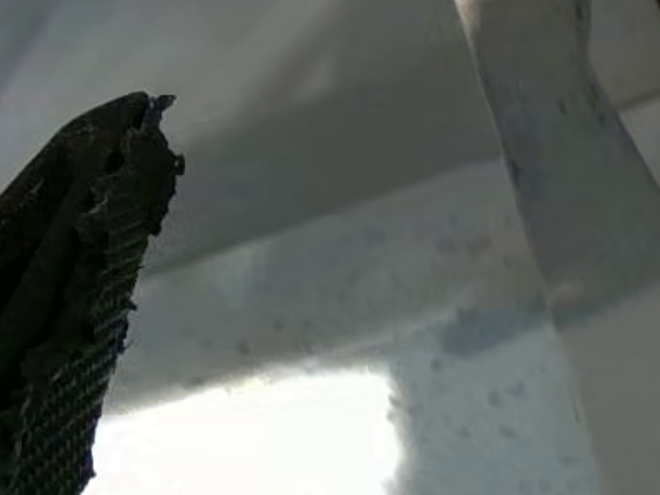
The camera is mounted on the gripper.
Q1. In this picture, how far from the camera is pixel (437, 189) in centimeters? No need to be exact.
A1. 20 centimetres

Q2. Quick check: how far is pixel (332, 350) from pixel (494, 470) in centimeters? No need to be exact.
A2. 4 centimetres

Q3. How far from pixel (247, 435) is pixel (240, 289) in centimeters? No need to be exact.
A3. 3 centimetres

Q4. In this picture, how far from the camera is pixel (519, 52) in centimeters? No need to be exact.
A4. 14 centimetres

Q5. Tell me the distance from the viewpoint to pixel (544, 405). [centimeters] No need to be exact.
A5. 19 centimetres

